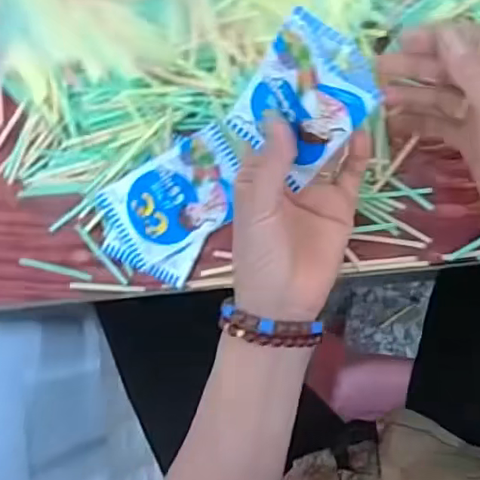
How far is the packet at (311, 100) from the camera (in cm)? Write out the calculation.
Opposite edges: (351, 38), (251, 146)
Physical span ≈ 8.4 cm
Apparent span = √((351 − 251)² + (146 − 38)²) = 147 px
Focal length ≈ 580 px
Distance = focal length × physical span / apparent span = 580 × 8.4 / 147 = 33.1 cm
